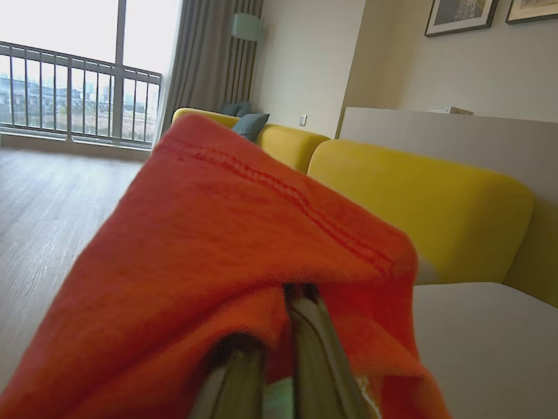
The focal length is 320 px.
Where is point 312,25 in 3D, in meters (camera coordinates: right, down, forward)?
(0.277, -1.529, 2.632)

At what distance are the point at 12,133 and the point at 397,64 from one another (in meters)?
3.484

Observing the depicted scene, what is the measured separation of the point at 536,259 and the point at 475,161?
40.8cm

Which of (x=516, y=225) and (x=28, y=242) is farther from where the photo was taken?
(x=28, y=242)

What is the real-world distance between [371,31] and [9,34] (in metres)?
3.242

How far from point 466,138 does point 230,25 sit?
118.58 inches

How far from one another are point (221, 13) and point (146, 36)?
833mm

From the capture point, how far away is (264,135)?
2.489 m

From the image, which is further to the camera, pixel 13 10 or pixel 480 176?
pixel 13 10

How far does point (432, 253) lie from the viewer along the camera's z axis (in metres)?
1.068

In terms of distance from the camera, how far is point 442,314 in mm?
672

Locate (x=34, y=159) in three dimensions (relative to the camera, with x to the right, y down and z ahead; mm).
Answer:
(-2130, -430, 2736)

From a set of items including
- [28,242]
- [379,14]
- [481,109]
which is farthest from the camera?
[379,14]

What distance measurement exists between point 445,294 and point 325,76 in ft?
6.747

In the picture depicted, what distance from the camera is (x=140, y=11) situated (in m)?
3.245

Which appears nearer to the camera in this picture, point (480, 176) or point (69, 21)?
point (480, 176)

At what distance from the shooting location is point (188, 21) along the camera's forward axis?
3242 mm

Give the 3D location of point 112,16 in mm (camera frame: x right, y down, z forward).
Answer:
(-1689, -1955, 3159)

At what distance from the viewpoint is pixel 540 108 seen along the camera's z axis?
1460 millimetres

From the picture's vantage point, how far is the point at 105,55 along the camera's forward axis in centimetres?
324.6

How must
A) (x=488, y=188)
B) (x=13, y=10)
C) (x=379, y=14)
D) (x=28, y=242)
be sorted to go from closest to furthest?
(x=488, y=188)
(x=28, y=242)
(x=379, y=14)
(x=13, y=10)

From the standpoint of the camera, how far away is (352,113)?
79.21 inches

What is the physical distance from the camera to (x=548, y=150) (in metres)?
1.011
